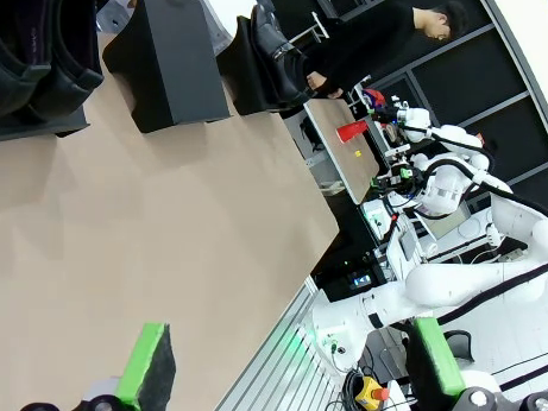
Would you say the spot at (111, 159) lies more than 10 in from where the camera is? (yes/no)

yes

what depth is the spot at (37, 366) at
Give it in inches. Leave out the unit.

13.5

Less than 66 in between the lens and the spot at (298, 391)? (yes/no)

yes

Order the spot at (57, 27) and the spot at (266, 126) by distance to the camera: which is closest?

spot at (57, 27)

